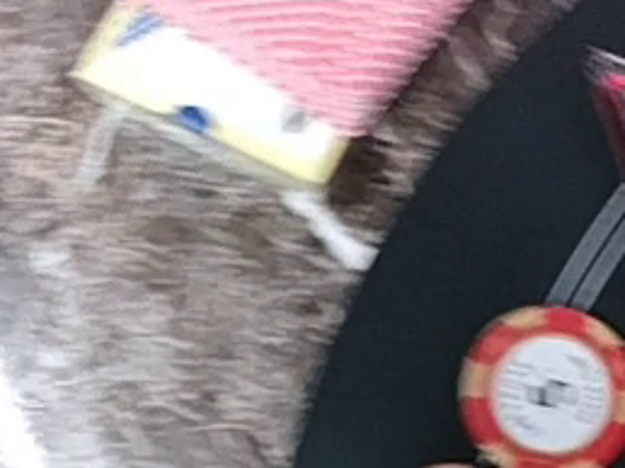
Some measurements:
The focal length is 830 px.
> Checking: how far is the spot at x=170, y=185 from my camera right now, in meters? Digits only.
0.206
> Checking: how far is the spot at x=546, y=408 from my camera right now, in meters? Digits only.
0.178
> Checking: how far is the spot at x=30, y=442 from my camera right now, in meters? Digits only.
0.195
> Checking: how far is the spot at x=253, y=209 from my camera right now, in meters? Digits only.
0.203
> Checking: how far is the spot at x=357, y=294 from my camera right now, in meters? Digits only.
0.195
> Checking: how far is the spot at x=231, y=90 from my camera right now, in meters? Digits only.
0.188
